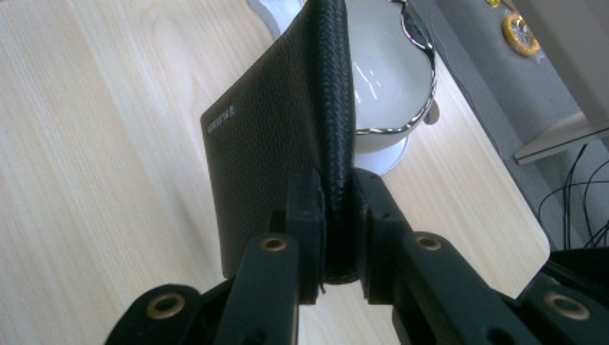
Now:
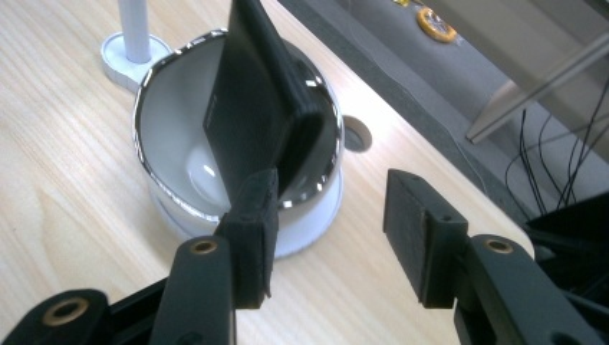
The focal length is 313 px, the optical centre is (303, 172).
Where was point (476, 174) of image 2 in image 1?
hidden
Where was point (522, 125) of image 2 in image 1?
[576, 160]
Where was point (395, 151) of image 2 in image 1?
[457, 134]
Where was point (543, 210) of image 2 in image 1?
[567, 246]
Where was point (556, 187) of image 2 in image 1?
[589, 230]
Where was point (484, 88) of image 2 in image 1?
[549, 113]
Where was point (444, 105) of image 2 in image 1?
[501, 119]
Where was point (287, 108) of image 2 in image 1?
moved
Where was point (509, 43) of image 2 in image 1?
[594, 72]
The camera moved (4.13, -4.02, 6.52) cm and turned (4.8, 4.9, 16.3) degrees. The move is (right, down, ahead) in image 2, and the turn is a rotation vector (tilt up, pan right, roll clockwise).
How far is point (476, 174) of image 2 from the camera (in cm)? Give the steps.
Same point in image 1: hidden, so can't triangulate
Depth: about 141.5 cm
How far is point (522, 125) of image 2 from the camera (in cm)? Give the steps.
Same point in image 1: (576, 160)
Lens distortion: small
Corrected for the turn = (576, 160) rotated by (-4.8, -4.9, -16.3) degrees = (521, 119)
Parallax in y = 119 - 125 = -6 px, too small to triangulate
Depth: about 172.3 cm
